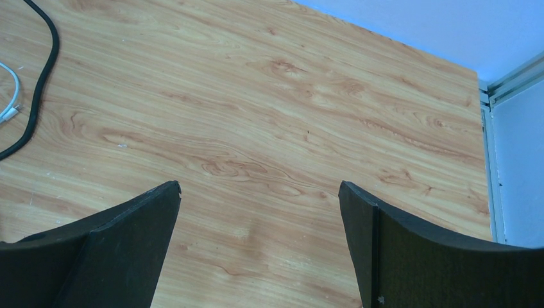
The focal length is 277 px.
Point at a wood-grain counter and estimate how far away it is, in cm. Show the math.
Pixel: (289, 96)
Opposite edges: (16, 154), (482, 154)
Apparent size = 482 - 16 = 466 px
Real size ~ 65.0 cm
Depth = focal length * real size / apparent size = 277 * 65.0 / 466 = 38.6 cm
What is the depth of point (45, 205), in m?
0.291
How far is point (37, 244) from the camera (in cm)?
6.5
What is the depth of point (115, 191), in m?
0.312
